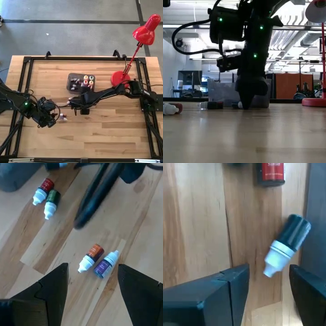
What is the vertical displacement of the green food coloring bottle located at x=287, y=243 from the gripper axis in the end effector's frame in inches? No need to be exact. 1 inch up relative to the gripper axis.
